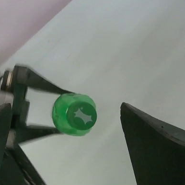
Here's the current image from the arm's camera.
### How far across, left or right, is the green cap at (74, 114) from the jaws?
0.9 cm to the right.

